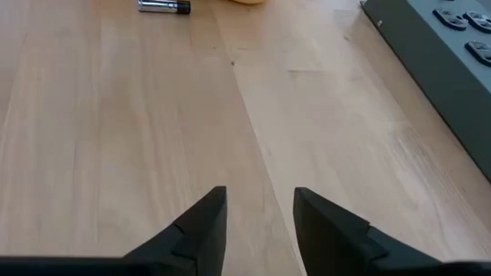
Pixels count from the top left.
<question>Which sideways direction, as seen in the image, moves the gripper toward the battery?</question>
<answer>Left</answer>
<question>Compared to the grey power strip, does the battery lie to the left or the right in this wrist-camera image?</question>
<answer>Left</answer>
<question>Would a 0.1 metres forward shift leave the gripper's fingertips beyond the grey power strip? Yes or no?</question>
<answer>No</answer>
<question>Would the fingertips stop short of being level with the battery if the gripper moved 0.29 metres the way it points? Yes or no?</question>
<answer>No</answer>
